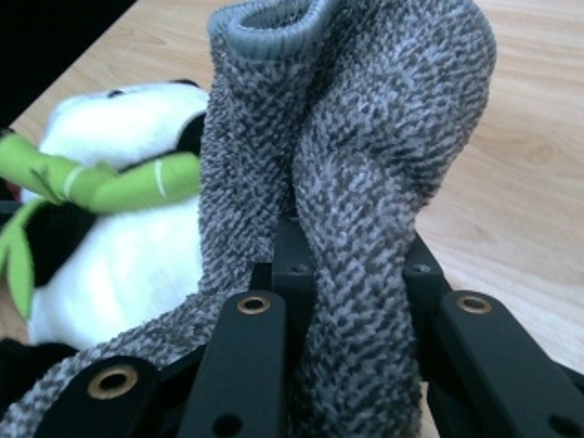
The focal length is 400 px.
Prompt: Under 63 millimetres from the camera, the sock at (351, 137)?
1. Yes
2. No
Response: 2

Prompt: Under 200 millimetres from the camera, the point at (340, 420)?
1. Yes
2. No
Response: 1

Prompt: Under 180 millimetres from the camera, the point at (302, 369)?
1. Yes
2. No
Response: 1

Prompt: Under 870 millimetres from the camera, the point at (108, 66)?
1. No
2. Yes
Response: 2

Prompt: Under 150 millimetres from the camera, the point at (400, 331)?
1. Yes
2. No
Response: 1

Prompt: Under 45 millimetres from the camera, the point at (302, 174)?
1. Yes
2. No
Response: 2

